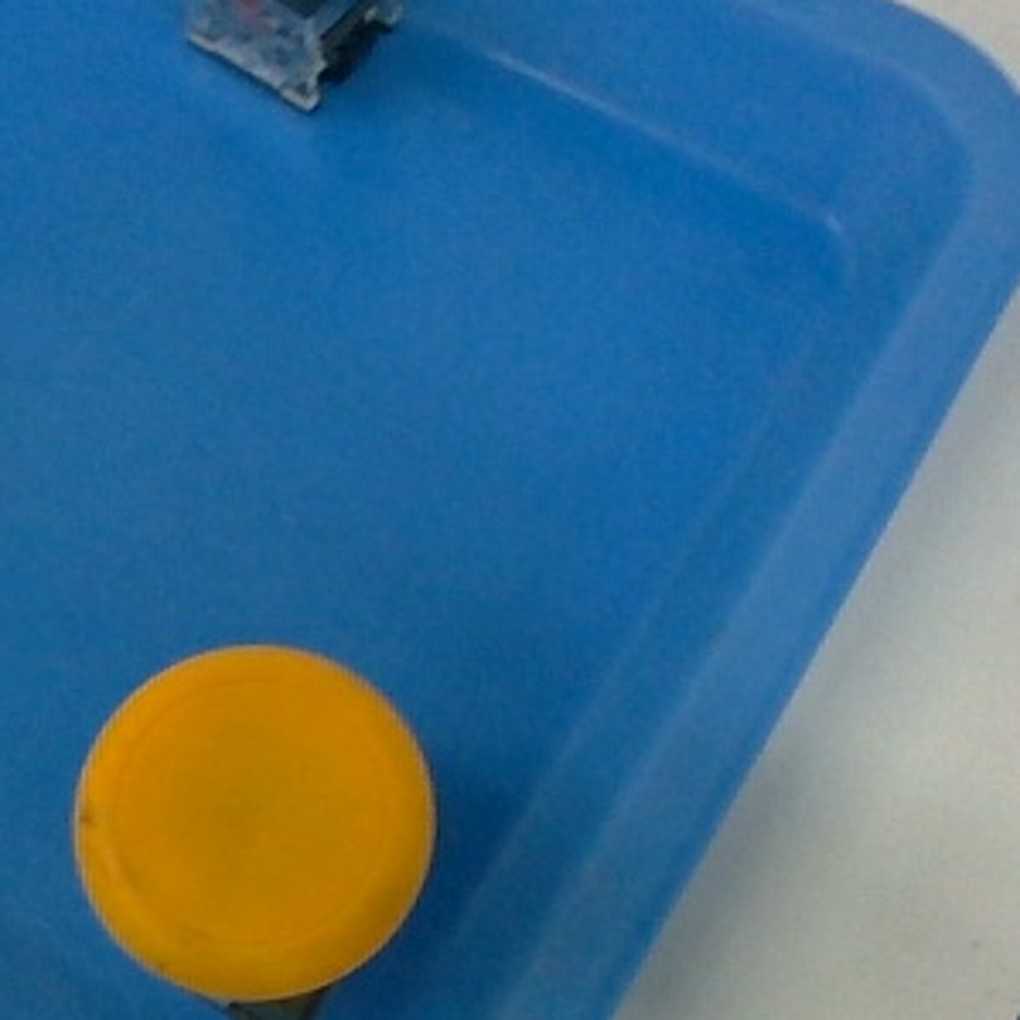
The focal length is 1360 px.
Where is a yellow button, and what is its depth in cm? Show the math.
Location: (257, 813)
Edge pixels: (155, 974), (356, 673)
Span in the image = √((356 − 155)² + (974 − 673)²) = 362 px
Physical span ≈ 3.9 cm
Depth = focal length × physical span ÷ span in the image = 1360 × 3.9 ÷ 362 = 14.7 cm
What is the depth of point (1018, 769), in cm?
22.5
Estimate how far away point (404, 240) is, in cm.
25.7
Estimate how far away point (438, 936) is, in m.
0.214
